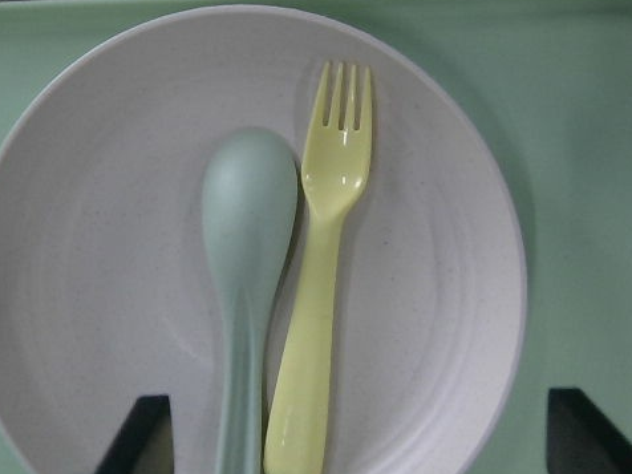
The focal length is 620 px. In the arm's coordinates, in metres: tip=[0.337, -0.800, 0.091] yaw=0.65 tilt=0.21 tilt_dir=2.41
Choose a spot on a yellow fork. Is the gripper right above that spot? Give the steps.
Yellow fork: pixel (337, 149)
Going straight down, the gripper lands at: (351, 352)
Offset right in the picture: about -0.003 m
Offset up in the picture: about 0.078 m
Picture right, in the arm's axes = (cos(yaw), sin(yaw)) = (cos(0.65), sin(0.65)) = (0.796, 0.605)
Picture up, in the arm's axes = (-sin(yaw), cos(yaw)) = (-0.605, 0.796)
Move = offset right * picture right + offset up * picture up = -0.003 * (0.796, 0.605) + 0.078 * (-0.605, 0.796) = (-0.050, 0.060) m
Goal = tip + move = (0.337, -0.800) + (-0.050, 0.060) = (0.287, -0.740) m
Distance to move = sqrt((-0.050)^2 + 0.060^2) = 0.078 m
Lined up (within 0.02 m)? 0.078 >= 0.02, so no
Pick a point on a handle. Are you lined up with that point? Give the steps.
Handle: pixel (296, 434)
Going straight down, the gripper lands at: (351, 352)
Offset right in the picture: about -0.021 m
Offset up in the picture: about -0.028 m
Picture right, in the arm's axes = (cos(yaw), sin(yaw)) = (cos(0.65), sin(0.65)) = (0.796, 0.605)
Picture up, in the arm's axes = (-sin(yaw), cos(yaw)) = (-0.605, 0.796)
Move = offset right * picture right + offset up * picture up = -0.021 * (0.796, 0.605) + (-0.028) * (-0.605, 0.796) = (0.000, -0.035) m
Goal = tip + move = (0.337, -0.800) + (0.000, -0.035) = (0.337, -0.835) m
Distance to move = sqrt(0.000^2 + (-0.035)^2) = 0.035 m
Lined up (within 0.02 m)? 0.035 >= 0.02, so no
